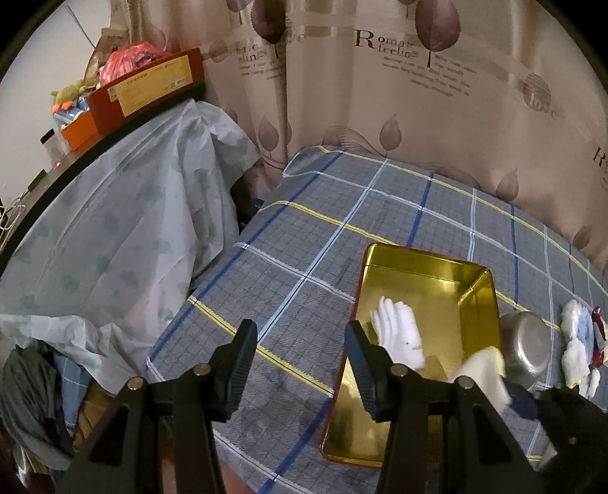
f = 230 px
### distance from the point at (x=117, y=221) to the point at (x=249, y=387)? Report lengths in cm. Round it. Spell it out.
Fifty-six centimetres

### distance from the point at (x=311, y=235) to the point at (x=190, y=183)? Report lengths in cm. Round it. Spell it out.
Forty-eight centimetres

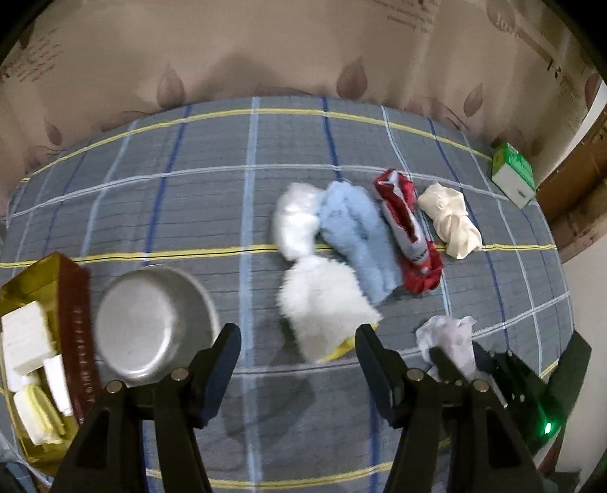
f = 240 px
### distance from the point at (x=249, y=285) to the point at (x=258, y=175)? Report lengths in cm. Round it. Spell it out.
Thirteen centimetres

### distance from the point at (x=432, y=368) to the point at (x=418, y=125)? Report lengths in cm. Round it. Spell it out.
Thirty-nine centimetres

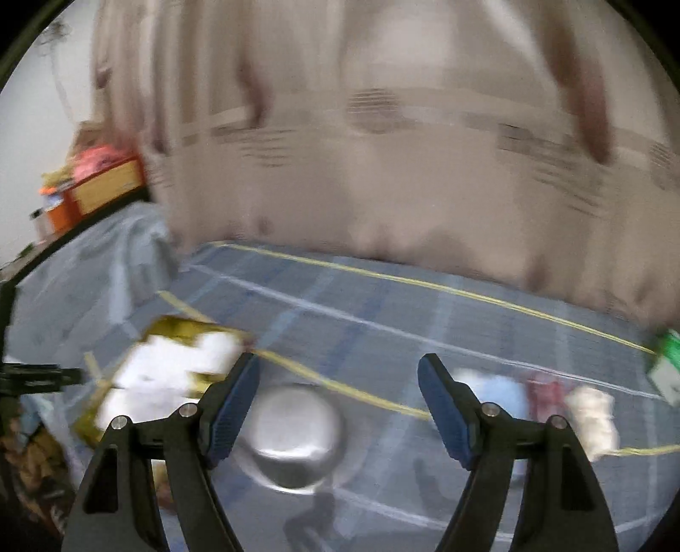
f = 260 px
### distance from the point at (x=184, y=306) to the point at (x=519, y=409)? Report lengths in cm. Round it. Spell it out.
Fifty-three centimetres

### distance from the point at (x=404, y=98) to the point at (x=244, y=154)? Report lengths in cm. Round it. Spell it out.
Thirty-four centimetres

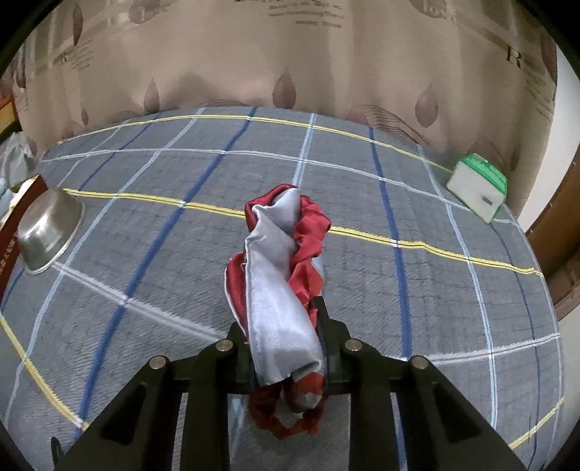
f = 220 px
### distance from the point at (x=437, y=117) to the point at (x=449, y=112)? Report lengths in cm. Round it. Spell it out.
Three centimetres

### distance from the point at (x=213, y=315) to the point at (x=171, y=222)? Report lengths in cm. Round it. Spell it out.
Ten centimetres

